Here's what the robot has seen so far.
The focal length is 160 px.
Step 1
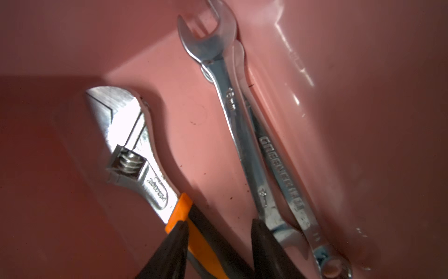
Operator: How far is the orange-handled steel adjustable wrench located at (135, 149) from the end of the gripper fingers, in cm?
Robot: 7.0
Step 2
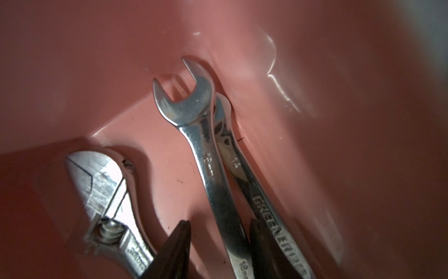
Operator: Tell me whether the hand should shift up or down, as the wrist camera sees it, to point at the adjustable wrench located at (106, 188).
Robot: up
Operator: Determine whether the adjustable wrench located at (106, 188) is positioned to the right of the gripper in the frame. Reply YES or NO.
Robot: NO
